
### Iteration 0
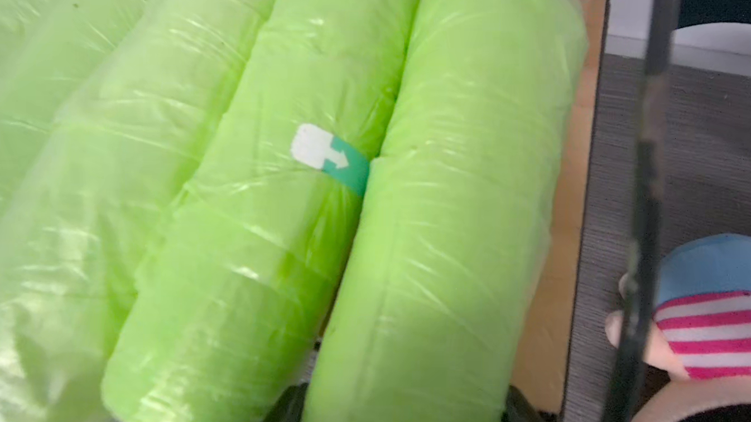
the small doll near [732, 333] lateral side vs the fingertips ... right
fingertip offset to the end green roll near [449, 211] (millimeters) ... right: 8, up: 48 and forward: 8

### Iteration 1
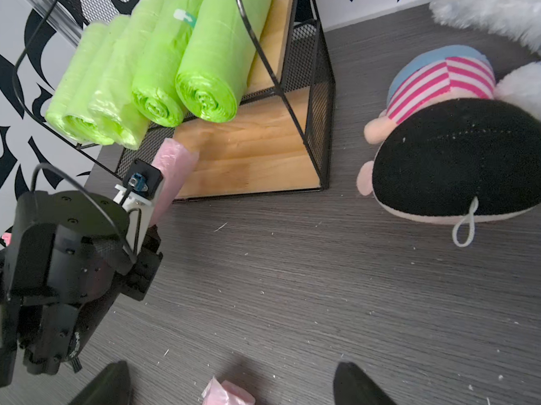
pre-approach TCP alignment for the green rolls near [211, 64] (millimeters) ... left: 19 and up: 92
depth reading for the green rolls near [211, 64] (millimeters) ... 190

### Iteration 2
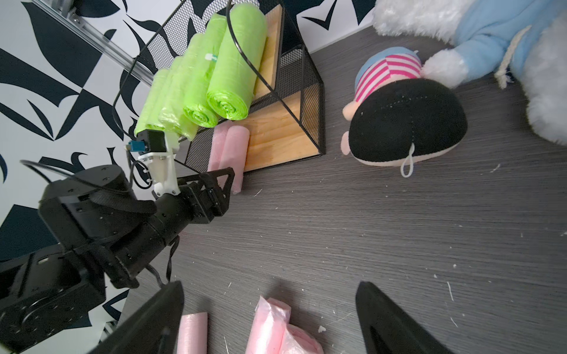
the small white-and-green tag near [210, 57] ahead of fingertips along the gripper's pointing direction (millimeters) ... 237

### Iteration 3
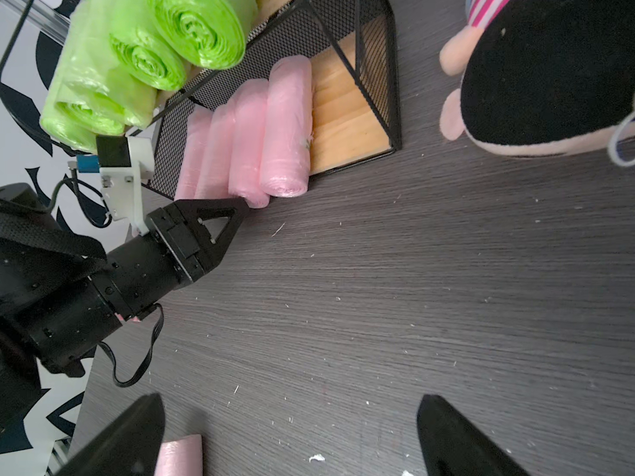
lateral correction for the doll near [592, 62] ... right
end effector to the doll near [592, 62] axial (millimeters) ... 89

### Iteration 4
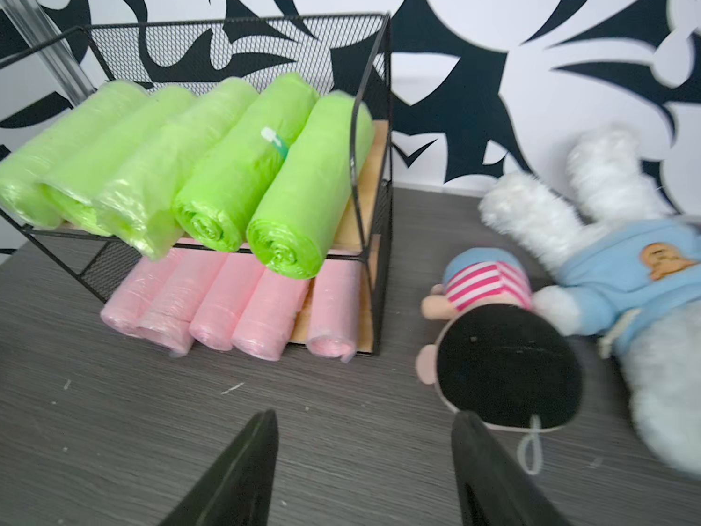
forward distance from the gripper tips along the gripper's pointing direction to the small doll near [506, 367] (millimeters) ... 108
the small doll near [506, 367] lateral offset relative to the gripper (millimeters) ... right: 99
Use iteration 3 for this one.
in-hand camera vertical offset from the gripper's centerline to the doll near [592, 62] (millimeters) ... up: 97
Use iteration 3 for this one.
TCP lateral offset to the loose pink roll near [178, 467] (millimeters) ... left: 121
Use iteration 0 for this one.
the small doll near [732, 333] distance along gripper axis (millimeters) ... 74
